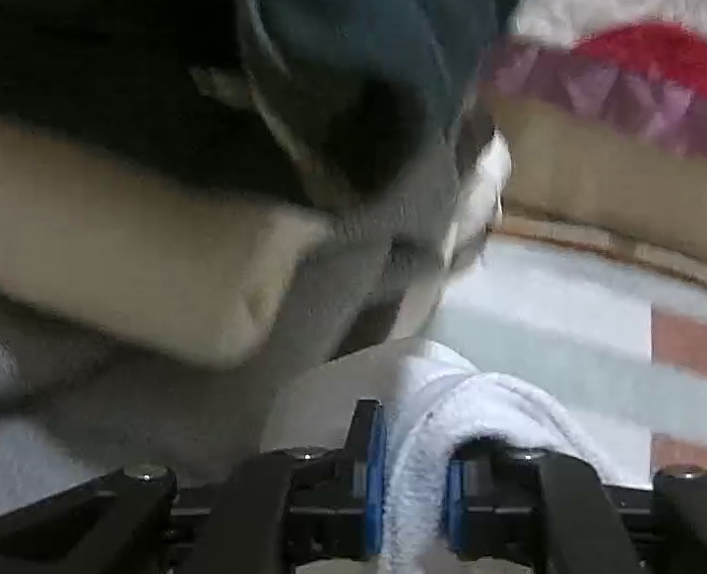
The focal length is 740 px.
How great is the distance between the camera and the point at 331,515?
95mm

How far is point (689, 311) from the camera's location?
1.560ft

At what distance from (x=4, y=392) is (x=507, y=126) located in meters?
0.432

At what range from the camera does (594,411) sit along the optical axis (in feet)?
1.259

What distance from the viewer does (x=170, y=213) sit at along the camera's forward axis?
6.68 inches

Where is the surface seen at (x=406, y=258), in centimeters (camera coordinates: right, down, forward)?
(2.0, -1.1, 27.5)

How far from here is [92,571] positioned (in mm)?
70

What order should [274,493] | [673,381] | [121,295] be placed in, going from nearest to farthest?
[274,493]
[121,295]
[673,381]

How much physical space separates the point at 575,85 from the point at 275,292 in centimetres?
38.3

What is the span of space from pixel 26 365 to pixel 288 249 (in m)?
0.081

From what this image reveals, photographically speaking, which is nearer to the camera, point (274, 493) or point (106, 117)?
point (274, 493)

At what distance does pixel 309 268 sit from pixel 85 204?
7.9cm

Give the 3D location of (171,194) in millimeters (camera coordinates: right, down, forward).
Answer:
(-43, -21, 168)

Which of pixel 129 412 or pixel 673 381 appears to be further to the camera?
pixel 673 381

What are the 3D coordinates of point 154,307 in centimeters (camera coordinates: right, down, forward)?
(-5.0, 0.5, 18.0)

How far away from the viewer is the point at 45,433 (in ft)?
0.617

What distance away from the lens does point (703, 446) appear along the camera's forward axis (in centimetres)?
36.8

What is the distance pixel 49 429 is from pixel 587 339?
334 millimetres

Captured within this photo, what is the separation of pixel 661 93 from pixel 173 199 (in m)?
0.399

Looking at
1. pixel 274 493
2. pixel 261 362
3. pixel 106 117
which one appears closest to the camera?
pixel 274 493

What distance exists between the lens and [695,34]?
1.435ft

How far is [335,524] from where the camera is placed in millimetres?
96

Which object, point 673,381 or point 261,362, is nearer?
point 261,362
